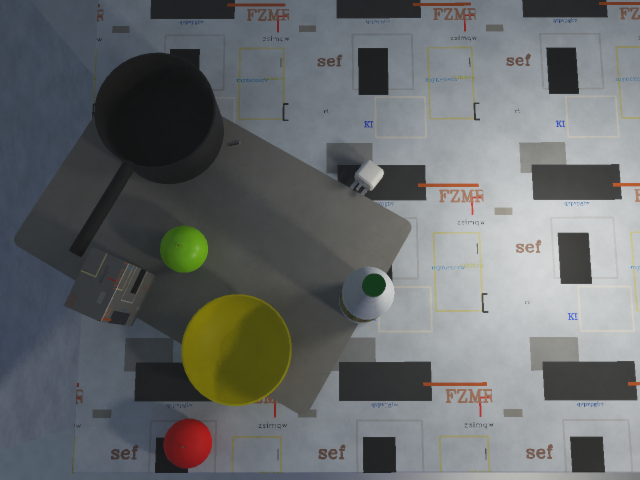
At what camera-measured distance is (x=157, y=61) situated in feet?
3.75

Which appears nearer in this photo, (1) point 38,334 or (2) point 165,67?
(2) point 165,67

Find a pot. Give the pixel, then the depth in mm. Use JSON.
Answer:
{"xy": [154, 127], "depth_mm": 1212}

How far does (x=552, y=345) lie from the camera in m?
1.15

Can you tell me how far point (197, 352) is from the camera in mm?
1125

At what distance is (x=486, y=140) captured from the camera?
121.0 cm

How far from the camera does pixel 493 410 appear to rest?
1.13 metres

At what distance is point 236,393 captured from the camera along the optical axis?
111.1 centimetres

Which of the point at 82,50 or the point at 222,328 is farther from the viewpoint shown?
the point at 82,50

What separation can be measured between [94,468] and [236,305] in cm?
36.0

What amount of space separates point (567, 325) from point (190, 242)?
2.162 feet

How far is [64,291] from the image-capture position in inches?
71.32

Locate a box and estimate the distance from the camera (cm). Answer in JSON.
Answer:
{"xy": [109, 289], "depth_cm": 99.9}

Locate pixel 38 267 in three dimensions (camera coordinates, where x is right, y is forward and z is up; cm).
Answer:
(-69.2, 164.6, -6.8)

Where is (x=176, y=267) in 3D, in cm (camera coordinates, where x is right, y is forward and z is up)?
(-23.9, 111.7, -4.6)

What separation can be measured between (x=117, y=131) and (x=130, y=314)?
335 millimetres

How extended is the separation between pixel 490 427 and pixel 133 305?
2.074 ft

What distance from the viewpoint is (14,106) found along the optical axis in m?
1.52

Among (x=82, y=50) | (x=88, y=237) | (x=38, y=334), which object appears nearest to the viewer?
(x=88, y=237)
